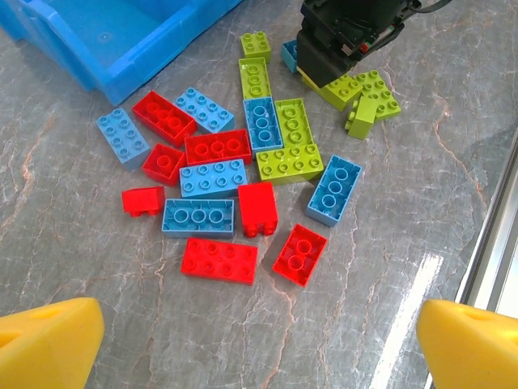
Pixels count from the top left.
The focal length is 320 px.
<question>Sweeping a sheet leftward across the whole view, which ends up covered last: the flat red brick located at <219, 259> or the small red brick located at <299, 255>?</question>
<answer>the flat red brick</answer>
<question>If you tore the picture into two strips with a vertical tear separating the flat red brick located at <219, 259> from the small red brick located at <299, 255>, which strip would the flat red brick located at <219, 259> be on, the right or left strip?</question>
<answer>left</answer>
